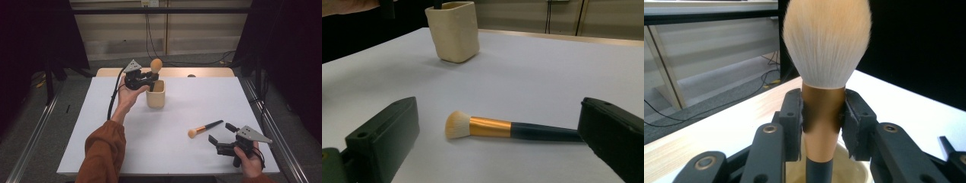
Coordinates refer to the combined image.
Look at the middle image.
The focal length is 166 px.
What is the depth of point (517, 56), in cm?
35.2
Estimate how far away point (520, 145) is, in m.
0.176
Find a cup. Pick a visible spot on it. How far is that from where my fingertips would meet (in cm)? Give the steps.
Where the fingertips would meet: at (495, 101), depth ≈ 11.2 cm
Cup: at (455, 31), depth ≈ 31.2 cm
Forward = object depth - fingertip depth = 31.2 - 11.2 = 20.0 cm
Right of the fingertips ≈ -6.1 cm
Down from the fingertips ≈ -11.9 cm
Distance = sqrt(forward^2 + right^2 + down^2) = sqrt(20.0^2 + (-6.1)^2 + (-11.9)^2) = 24.1 cm
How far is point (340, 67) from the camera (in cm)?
41.9
